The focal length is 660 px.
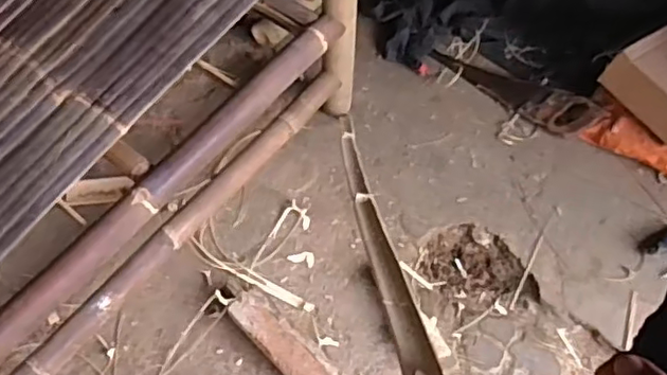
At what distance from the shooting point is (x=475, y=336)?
1.46m

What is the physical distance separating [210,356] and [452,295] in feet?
1.85

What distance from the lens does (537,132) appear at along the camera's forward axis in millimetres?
1686

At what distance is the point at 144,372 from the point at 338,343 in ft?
1.41

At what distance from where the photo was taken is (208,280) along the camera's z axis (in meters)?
1.51

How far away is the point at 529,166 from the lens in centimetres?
165.8

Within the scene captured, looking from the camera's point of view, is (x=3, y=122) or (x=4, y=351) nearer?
(x=4, y=351)

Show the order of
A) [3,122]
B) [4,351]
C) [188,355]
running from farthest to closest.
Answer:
[188,355] → [3,122] → [4,351]

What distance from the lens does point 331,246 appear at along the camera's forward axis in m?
1.57

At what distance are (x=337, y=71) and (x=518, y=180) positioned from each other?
0.51 m

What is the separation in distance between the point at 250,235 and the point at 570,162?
2.649 feet

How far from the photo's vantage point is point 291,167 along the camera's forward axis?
5.367 ft

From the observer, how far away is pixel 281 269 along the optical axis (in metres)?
1.53

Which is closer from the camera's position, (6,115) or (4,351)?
(4,351)

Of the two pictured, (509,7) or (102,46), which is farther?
(509,7)

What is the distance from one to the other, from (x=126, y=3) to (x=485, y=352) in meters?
1.07

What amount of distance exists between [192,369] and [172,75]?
0.62 metres

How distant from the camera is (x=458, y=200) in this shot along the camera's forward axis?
5.335 feet

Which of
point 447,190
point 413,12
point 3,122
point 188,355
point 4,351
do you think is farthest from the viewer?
point 413,12

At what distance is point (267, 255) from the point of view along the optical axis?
5.073 feet

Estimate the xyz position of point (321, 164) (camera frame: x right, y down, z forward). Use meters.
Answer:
(-0.032, -0.055, 1.649)

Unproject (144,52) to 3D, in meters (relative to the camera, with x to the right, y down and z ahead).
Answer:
(-0.380, -0.270, 1.324)

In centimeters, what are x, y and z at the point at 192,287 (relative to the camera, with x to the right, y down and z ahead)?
(-33.0, 23.4, 151.6)
